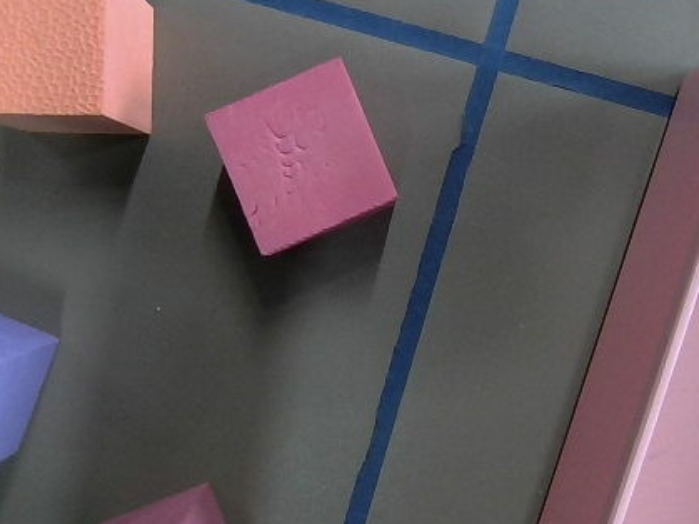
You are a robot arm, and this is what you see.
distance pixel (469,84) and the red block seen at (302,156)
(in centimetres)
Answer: 10.1 centimetres or so.
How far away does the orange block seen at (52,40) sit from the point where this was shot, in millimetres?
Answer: It's roughly 308 millimetres from the lens.
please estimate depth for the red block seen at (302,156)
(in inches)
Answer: That's 12.2 inches.
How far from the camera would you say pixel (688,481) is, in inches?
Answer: It's about 14.4 inches away.
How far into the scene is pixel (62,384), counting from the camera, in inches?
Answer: The camera is 14.8 inches from pixel (62,384).
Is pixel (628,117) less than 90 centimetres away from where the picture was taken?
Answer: yes
